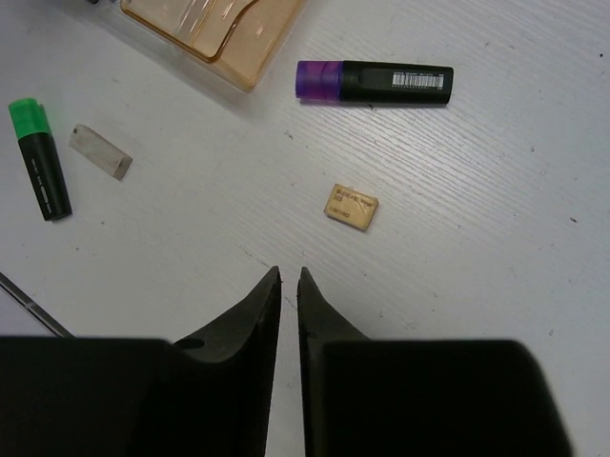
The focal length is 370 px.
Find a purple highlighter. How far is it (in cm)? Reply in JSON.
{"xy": [348, 80], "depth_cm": 25.2}
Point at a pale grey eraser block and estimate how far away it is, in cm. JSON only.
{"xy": [102, 152], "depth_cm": 30.3}
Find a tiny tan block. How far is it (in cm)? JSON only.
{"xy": [350, 207], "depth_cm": 25.7}
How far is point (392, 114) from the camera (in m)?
0.261
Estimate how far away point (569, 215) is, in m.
0.236
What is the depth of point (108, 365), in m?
0.033
